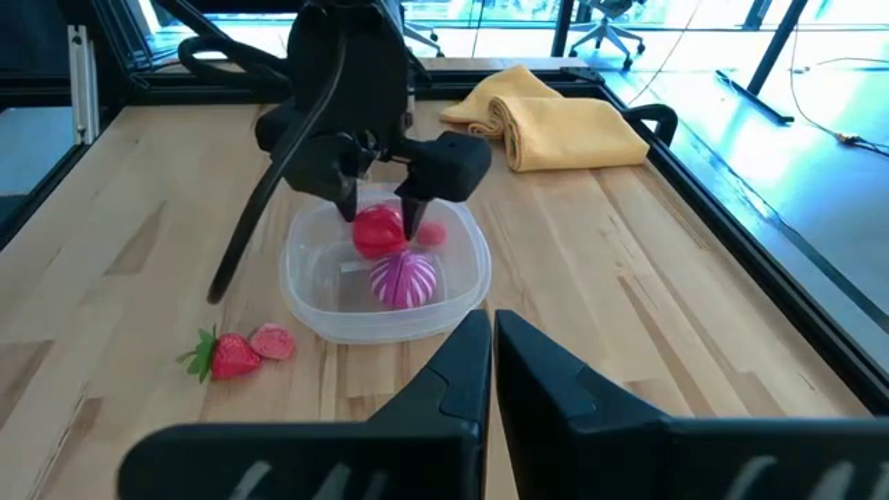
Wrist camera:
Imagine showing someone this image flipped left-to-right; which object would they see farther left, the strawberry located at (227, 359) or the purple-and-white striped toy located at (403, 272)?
the purple-and-white striped toy
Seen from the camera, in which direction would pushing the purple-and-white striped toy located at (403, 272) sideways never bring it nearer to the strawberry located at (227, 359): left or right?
right
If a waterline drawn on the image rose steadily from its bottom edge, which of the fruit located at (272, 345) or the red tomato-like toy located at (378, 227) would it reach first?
the fruit
